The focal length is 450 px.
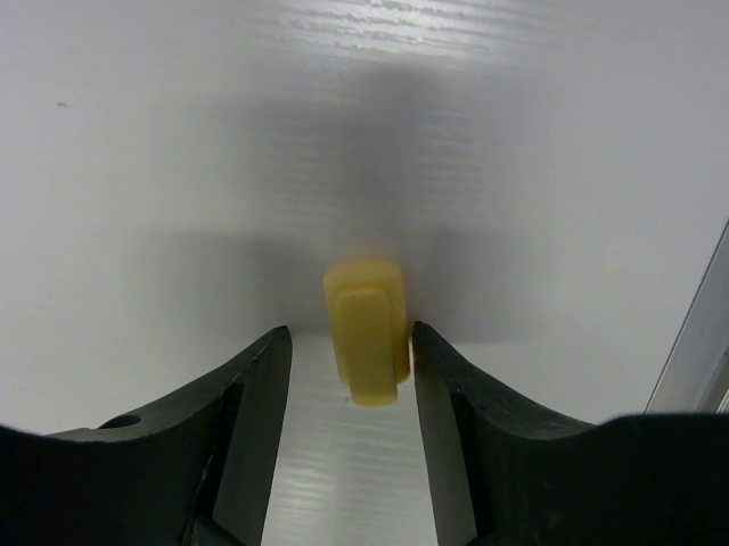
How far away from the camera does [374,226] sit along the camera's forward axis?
13.7 centimetres

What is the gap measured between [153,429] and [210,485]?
0.040 ft

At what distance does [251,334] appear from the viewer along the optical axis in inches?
6.05

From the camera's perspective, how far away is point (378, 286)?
0.413 ft

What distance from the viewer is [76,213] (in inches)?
5.41

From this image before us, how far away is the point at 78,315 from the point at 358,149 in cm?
11.1

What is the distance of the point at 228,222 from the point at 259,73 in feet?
0.144

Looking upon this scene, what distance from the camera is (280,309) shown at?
14.9cm

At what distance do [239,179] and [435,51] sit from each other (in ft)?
0.213

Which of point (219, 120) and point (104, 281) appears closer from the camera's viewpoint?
point (219, 120)

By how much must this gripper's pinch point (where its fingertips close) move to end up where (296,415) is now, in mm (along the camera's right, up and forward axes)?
(-21, -33, 18)

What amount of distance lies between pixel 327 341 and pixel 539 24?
11.2 cm

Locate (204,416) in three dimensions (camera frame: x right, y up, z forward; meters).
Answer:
(-0.028, -0.025, 0.078)

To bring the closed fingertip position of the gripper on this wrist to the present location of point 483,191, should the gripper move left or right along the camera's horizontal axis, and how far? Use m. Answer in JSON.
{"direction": "right", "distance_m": 0.040}

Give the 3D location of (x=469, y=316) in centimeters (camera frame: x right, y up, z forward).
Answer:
(3.4, -1.3, 14.9)

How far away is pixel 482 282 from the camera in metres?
0.144

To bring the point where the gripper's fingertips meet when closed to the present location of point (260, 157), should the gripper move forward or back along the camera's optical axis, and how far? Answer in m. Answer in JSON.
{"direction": "back", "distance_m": 0.019}

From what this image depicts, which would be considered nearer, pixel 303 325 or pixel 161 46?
pixel 161 46

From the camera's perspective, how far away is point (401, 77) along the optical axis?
120mm

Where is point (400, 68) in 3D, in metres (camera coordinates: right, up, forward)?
(0.009, 0.055, 0.120)

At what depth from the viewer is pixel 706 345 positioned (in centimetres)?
15.3

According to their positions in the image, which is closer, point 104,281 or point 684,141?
point 684,141

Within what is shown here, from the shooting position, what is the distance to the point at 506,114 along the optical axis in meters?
0.123

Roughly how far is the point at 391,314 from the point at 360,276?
14 millimetres

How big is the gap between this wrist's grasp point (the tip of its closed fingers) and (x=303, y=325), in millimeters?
16
